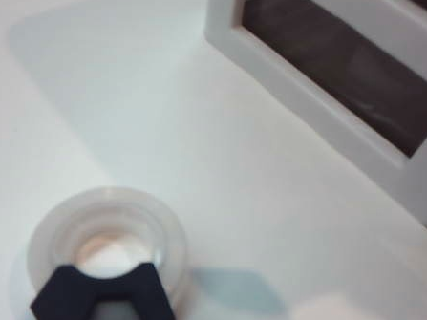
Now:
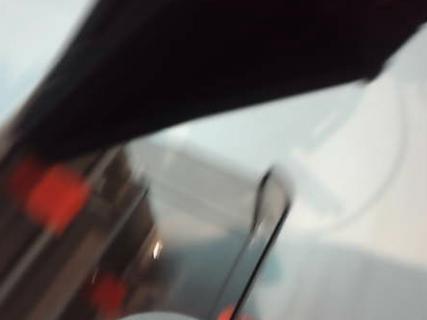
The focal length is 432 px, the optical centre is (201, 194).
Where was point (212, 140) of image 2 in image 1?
out of view
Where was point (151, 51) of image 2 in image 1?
moved
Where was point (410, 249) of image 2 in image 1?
out of view
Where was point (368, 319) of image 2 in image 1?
out of view
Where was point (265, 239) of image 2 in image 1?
out of view
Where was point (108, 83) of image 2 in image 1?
moved
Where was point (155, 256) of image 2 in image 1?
out of view
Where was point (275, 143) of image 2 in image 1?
out of view
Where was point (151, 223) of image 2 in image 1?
out of view
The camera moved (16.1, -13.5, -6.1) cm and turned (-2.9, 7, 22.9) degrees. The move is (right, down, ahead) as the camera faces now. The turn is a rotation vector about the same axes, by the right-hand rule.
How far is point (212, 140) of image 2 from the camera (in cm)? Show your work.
In image 1: out of view, so can't triangulate
Depth ≈ 32.8 cm
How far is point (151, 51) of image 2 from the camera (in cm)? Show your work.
In image 1: it moved, so can't triangulate
Depth ≈ 9.7 cm
